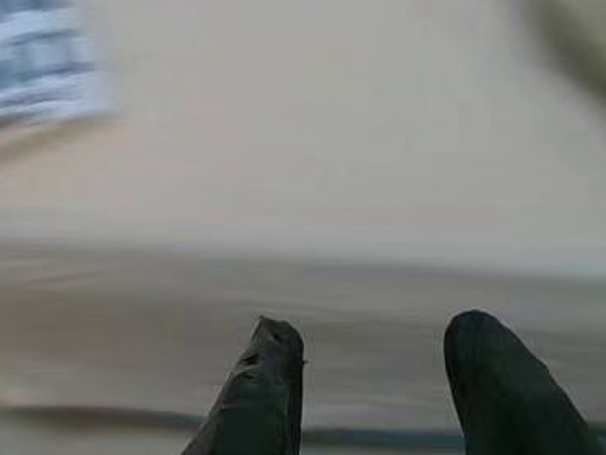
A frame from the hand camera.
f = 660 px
Q1. Give me the direct distance from the surface at (354, 225) to the surface at (262, 377).
[A] 0.45 metres
[B] 0.69 metres
[C] 0.30 metres
A1. [C]

Q2. Give me the range from the camera to the surface at (371, 181).
[A] 0.38 metres
[B] 0.26 metres
A2. [A]

Q3. How far away from the viewer does the surface at (262, 377) sit?
[A] 0.04 metres
[B] 0.18 metres
[C] 0.08 metres
A3. [C]

Q4. Which of the surface at (65, 80) and the surface at (354, 225) is the camera farther from?
[A] the surface at (65, 80)
[B] the surface at (354, 225)
A4. [A]

Q5. What depth does the camera see the surface at (393, 195) at?
[A] 0.84 metres
[B] 0.38 metres
[C] 1.25 metres
[D] 0.56 metres
A5. [B]

Q6. Check whether the distance from the camera to the surface at (380, 189) is below 0.87 metres.
[A] No
[B] Yes
A6. [B]

Q7. From where this photo was taken, how far away is the surface at (515, 342)?
[A] 0.19 metres
[B] 0.40 metres
[C] 0.09 metres
A7. [C]

